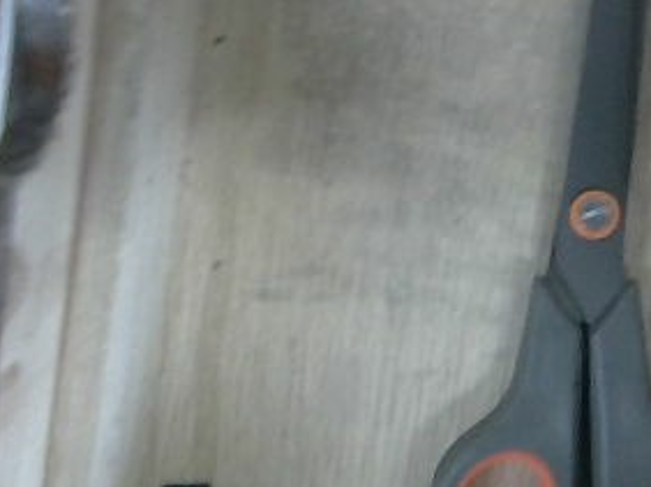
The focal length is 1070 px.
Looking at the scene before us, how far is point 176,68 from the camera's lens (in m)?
0.222

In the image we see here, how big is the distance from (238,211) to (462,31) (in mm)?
63

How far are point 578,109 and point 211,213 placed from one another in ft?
0.271

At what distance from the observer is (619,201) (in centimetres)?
21.8

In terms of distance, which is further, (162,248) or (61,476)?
(162,248)

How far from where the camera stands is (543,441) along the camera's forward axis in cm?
21.9

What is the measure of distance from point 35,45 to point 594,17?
0.110 metres

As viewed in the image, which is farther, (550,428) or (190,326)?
(190,326)

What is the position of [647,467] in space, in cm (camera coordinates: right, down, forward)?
(6.5, 4.6, 21.6)

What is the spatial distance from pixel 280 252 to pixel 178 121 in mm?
36

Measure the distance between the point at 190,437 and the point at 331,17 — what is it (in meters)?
0.099

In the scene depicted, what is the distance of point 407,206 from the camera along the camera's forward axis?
232mm

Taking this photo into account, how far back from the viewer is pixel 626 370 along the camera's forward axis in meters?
0.216

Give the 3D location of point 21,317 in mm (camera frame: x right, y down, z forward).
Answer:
(-52, 13, 187)

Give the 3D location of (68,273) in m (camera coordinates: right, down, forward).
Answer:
(-0.047, 0.005, 0.199)

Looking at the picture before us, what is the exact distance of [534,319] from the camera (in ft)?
0.726

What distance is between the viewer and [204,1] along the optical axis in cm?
23.1

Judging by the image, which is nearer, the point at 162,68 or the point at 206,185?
the point at 162,68

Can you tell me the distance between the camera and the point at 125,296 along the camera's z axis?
0.217 meters

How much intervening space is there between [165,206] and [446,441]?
80mm

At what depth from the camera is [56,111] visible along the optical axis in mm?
190
